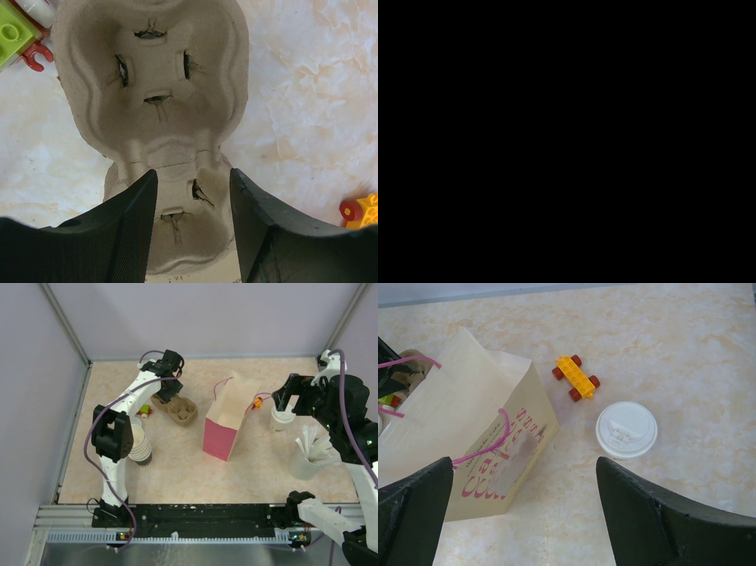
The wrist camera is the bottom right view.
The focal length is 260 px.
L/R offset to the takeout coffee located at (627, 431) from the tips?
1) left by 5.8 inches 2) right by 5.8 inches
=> 2)
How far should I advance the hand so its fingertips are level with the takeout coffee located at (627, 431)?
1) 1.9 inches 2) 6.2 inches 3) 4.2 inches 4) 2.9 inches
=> 2)
